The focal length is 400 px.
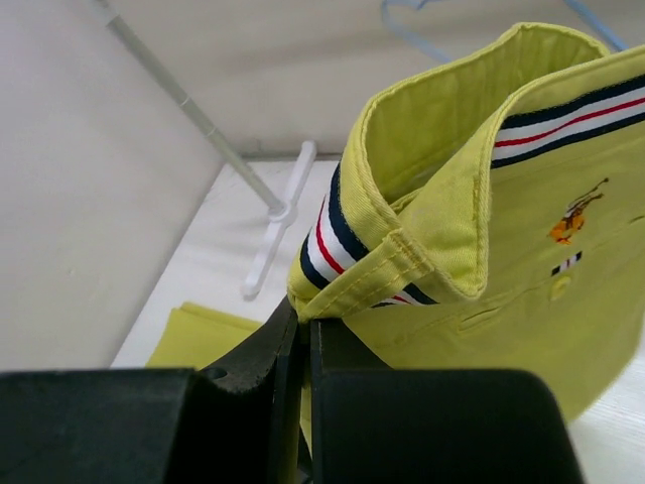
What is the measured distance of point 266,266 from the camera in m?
0.767

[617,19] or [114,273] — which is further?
[114,273]

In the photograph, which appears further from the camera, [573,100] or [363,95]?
[363,95]

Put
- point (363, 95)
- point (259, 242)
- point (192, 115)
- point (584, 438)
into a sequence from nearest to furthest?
point (584, 438) < point (192, 115) < point (363, 95) < point (259, 242)

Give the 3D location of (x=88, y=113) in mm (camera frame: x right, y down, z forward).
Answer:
(-465, -259, 776)

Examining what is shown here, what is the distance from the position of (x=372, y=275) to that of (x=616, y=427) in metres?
0.483

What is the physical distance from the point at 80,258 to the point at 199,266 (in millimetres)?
231

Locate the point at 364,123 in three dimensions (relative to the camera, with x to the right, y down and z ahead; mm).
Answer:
(10, -32, 105)

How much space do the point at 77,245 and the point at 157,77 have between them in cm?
42.4

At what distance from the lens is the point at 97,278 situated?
0.823 m

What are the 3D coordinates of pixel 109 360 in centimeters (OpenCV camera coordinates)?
(-47.0, 25.2, 86.2)

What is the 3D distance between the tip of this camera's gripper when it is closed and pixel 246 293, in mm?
621

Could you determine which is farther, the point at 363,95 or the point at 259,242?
the point at 259,242

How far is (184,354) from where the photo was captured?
764 millimetres

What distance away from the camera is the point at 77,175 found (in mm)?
771

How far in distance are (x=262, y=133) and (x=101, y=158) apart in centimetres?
34.3

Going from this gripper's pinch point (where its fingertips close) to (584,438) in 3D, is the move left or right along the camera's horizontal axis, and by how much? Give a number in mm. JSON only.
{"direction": "right", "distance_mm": 289}

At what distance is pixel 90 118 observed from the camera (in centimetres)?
77.8

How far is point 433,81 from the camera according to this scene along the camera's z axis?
0.393 feet

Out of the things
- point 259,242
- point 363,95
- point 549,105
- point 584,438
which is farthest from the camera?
point 259,242

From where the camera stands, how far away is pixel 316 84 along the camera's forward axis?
2.362 ft

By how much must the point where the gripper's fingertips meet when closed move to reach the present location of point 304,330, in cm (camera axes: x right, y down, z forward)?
(0.0, 0.3, -4.4)

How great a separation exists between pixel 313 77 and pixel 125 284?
0.595 meters

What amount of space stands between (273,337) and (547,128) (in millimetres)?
110

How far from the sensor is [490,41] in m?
0.524

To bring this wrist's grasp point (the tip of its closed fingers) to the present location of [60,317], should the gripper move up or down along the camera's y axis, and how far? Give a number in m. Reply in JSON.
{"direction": "down", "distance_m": 0.123}

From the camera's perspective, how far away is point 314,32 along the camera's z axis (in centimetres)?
62.4
